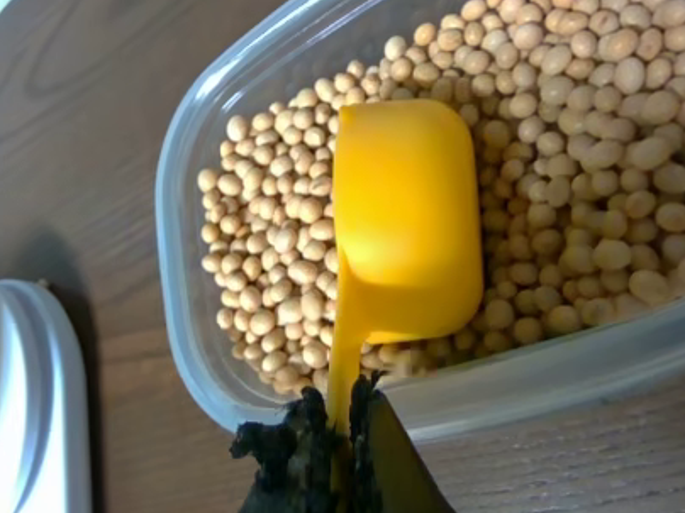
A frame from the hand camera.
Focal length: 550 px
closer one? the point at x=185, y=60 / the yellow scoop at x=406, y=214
Should be the yellow scoop at x=406, y=214.
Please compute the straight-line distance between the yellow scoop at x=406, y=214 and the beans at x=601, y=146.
Somewhere around 1.8 inches.
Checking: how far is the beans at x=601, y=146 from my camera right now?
Its depth is about 4.9 inches.
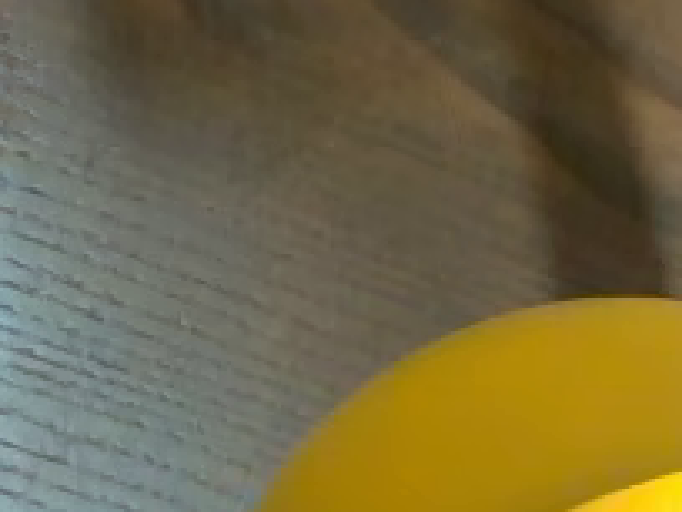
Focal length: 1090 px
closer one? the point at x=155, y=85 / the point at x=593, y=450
Should be the point at x=593, y=450.
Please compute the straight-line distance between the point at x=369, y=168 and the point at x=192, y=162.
Somewhere around 1.2 inches.
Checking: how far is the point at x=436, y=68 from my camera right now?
Its depth is about 7.2 inches.
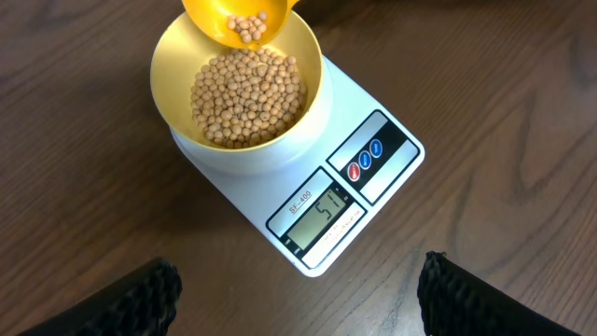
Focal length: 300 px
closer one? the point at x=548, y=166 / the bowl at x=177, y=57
Should be the bowl at x=177, y=57.
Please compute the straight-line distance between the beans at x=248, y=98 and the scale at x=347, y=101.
Somewhere around 3.4 inches.
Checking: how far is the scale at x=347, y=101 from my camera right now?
Its depth is about 10.6 inches.
